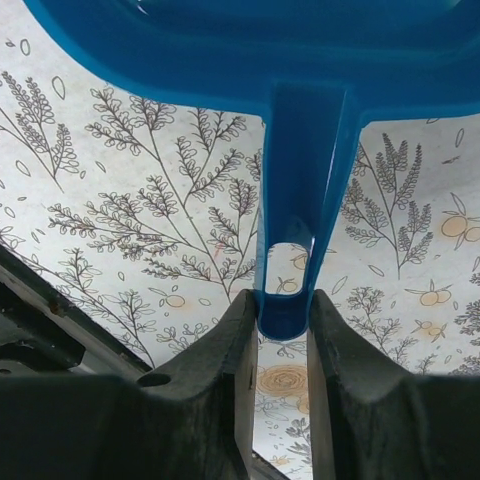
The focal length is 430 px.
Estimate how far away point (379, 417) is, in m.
0.040
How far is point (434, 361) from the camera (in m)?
0.256
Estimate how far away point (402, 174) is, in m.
0.160
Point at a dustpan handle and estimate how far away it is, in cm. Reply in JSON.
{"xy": [314, 119], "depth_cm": 9.3}
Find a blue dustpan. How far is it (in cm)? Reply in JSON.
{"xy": [326, 65], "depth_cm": 9.3}
